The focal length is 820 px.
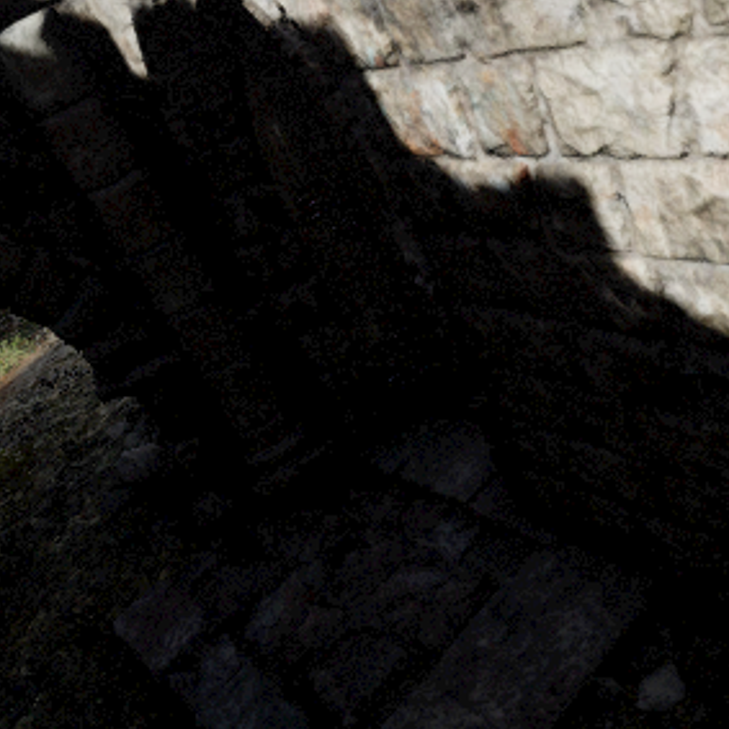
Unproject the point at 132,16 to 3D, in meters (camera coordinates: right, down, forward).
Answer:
(-1.30, -1.96, 4.85)

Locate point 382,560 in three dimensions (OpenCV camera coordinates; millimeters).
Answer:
(142, 1405, 5786)

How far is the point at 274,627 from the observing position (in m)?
5.70

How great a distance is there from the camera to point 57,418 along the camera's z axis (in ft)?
38.9

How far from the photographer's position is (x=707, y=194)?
2.78 m

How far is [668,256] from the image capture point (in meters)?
3.08

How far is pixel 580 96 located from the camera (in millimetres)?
2924

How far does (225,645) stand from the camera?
576cm

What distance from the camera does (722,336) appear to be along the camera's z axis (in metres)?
3.12

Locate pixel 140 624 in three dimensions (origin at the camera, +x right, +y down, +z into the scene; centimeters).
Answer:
(-168, 199, 627)

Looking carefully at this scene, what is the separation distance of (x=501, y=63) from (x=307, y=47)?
1.13 metres

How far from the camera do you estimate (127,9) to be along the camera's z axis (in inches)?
196

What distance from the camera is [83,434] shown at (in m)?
10.9
